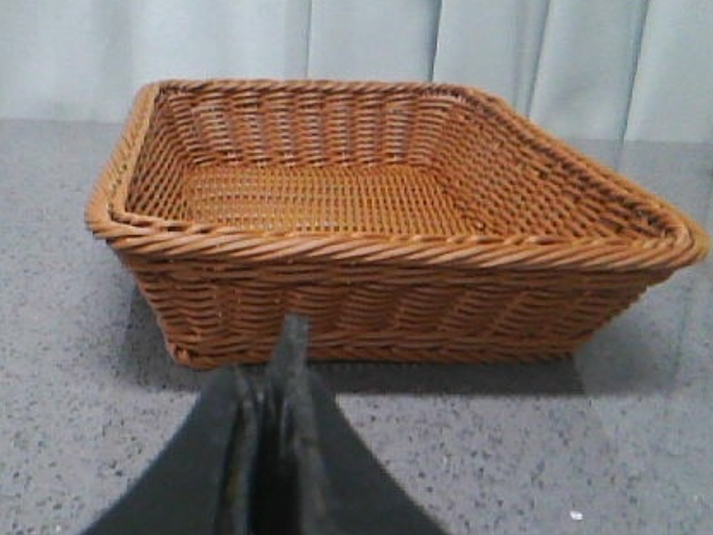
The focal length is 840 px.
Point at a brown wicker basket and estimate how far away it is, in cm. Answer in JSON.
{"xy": [410, 216], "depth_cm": 50.6}
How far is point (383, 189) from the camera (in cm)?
56.3
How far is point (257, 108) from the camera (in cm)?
60.3
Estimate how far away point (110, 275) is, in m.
0.431
